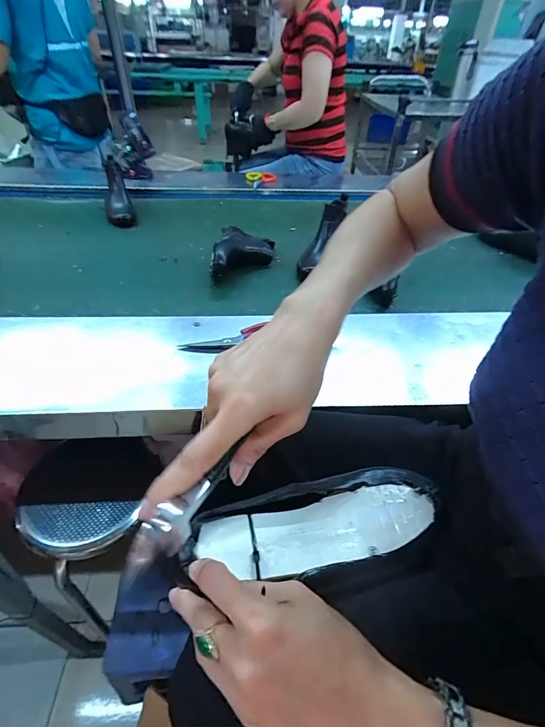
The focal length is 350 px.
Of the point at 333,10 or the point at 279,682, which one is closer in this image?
the point at 279,682

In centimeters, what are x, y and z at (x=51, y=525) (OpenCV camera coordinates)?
(-41.4, 30.3, 66.3)

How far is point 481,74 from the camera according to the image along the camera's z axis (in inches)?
71.53

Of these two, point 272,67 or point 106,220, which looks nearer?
point 106,220

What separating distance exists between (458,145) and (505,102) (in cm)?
4.3

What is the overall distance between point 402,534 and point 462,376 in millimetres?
510

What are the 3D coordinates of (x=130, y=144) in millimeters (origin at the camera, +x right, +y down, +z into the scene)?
(-491, -757, 1225)

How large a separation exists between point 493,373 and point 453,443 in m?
0.258

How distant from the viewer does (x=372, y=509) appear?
29.0 cm

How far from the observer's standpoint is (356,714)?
0.591ft

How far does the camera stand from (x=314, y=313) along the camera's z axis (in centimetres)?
24.5

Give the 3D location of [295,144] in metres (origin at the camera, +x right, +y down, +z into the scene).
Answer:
(0.091, -0.860, 1.392)

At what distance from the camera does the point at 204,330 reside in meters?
0.647

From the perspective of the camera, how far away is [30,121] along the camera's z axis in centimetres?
145.6

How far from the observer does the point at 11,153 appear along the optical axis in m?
1.539

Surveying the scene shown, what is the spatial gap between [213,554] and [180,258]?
0.800 m

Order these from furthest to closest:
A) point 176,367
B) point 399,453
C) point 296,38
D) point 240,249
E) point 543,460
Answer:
1. point 296,38
2. point 240,249
3. point 176,367
4. point 399,453
5. point 543,460

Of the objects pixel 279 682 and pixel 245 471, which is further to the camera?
pixel 245 471

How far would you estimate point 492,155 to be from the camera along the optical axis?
0.217 m

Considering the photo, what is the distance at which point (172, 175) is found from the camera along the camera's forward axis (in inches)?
49.91

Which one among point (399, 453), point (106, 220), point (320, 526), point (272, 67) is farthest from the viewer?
point (272, 67)

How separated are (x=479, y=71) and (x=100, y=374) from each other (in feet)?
7.824

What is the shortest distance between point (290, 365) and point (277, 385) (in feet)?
0.052
